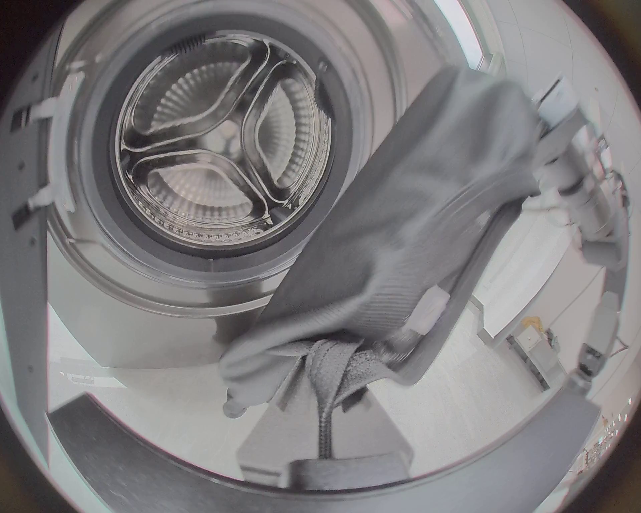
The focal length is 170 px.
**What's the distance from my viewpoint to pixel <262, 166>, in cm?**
Approximately 41.7cm.

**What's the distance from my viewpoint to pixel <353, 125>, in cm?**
Approximately 17.4cm.

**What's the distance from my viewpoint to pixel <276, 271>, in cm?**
Approximately 27.3cm.

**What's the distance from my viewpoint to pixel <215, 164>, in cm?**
Approximately 35.3cm.

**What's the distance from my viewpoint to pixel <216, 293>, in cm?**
Approximately 23.7cm.

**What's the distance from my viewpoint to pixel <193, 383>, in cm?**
Approximately 30.0cm.

